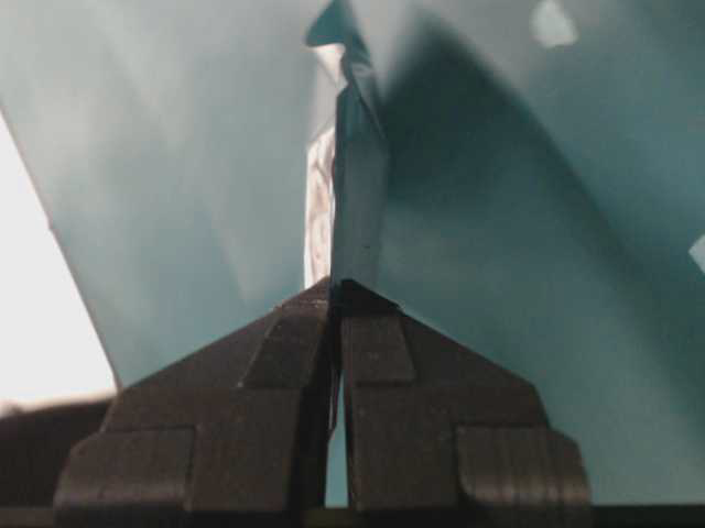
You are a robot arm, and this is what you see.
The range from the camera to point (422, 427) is 3 inches.
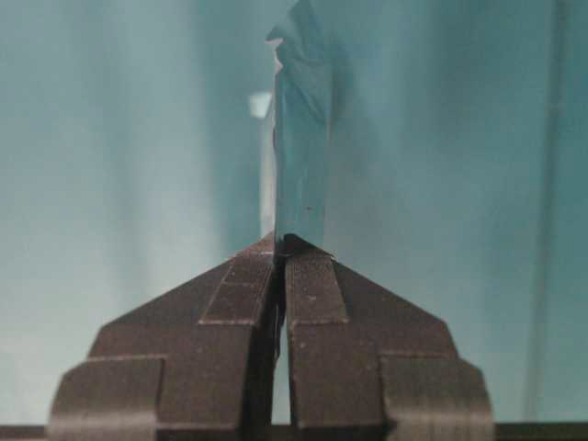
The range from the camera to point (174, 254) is 14 inches.
